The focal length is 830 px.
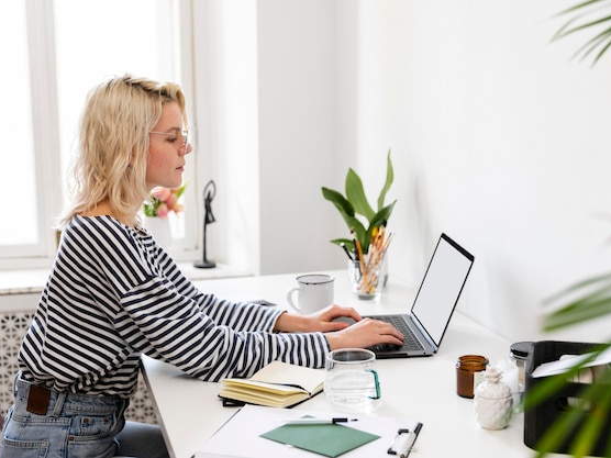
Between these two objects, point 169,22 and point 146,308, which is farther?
point 169,22

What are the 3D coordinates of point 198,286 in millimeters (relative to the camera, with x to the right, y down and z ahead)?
(-297, 159, 2300)

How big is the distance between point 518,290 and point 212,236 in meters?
1.65

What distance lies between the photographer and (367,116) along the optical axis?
252cm

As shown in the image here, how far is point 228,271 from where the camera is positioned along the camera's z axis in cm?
291

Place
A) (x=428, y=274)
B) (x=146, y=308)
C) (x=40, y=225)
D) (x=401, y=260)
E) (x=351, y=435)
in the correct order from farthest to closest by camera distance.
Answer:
(x=40, y=225)
(x=401, y=260)
(x=428, y=274)
(x=146, y=308)
(x=351, y=435)

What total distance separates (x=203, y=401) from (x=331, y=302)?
23.7 inches

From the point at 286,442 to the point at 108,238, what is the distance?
52 centimetres

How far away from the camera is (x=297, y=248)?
284 centimetres

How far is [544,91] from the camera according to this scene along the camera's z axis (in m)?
1.56

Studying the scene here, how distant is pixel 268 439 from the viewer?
121 centimetres

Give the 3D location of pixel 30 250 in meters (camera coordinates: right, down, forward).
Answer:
(-0.99, 0.08, 2.99)

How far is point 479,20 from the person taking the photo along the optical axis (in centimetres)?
180

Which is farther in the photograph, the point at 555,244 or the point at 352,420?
the point at 555,244

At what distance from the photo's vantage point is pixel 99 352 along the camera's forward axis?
5.01 feet

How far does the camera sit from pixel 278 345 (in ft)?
5.04

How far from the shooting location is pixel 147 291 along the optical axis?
1.47 meters

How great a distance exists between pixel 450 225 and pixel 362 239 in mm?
253

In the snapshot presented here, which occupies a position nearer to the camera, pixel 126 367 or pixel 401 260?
pixel 126 367

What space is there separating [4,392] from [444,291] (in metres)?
1.63

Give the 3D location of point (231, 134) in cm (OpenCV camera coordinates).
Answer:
(-27, -34, 298)

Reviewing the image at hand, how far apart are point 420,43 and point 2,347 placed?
162 cm

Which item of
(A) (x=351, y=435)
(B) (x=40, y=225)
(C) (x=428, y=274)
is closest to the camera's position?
(A) (x=351, y=435)
